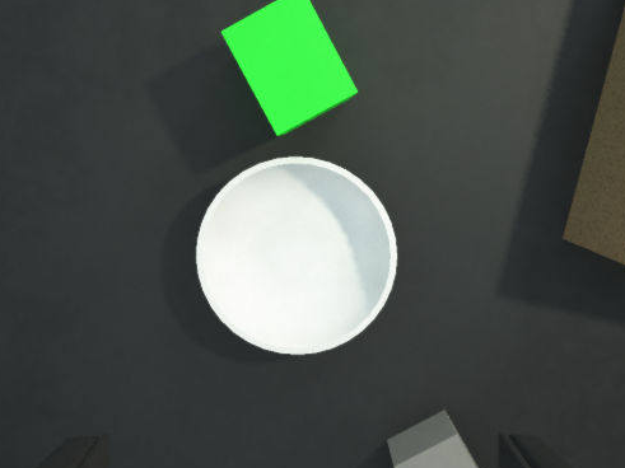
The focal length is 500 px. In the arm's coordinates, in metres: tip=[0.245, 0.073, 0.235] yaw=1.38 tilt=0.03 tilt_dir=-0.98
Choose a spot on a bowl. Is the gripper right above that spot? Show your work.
Bowl: at (297, 254)
Where the gripper would land: (307, 242)
Offset right in the picture ≈ -0.006 m
Offset up in the picture ≈ -0.006 m
Picture right, in the arm's axes = (cos(yaw), sin(yaw)) = (cos(1.38), sin(1.38)) = (0.190, 0.982)
Picture up, in the arm's axes = (-sin(yaw), cos(yaw)) = (-0.982, 0.190)
Move = offset right · picture right + offset up · picture up = -0.006 · (0.190, 0.982) + (-0.006) · (-0.982, 0.190) = (0.005, -0.007) m
Target = tip + move = (0.245, 0.073) + (0.005, -0.007) = (0.250, 0.066) m
Distance to move = √(0.005² + (-0.007)²) = 0.009 m
Lined up (within 0.02 m)? 0.009 < 0.02, so yes
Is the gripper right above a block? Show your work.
Block: at (289, 61)
Where the gripper would land: (307, 242)
Offset right in the picture ≈ -0.006 m
Offset up in the picture ≈ 0.086 m
Picture right, in the arm's axes = (cos(yaw), sin(yaw)) = (cos(1.38), sin(1.38)) = (0.190, 0.982)
Picture up, in the arm's axes = (-sin(yaw), cos(yaw)) = (-0.982, 0.190)
Move = offset right · picture right + offset up · picture up = -0.006 · (0.190, 0.982) + 0.086 · (-0.982, 0.190) = (-0.086, 0.010) m
Target = tip + move = (0.245, 0.073) + (-0.086, 0.010) = (0.159, 0.083) m
Distance to move = √((-0.086)² + 0.010²) = 0.087 m
Lined up (within 0.02 m)? 0.087 ≥ 0.02, so no
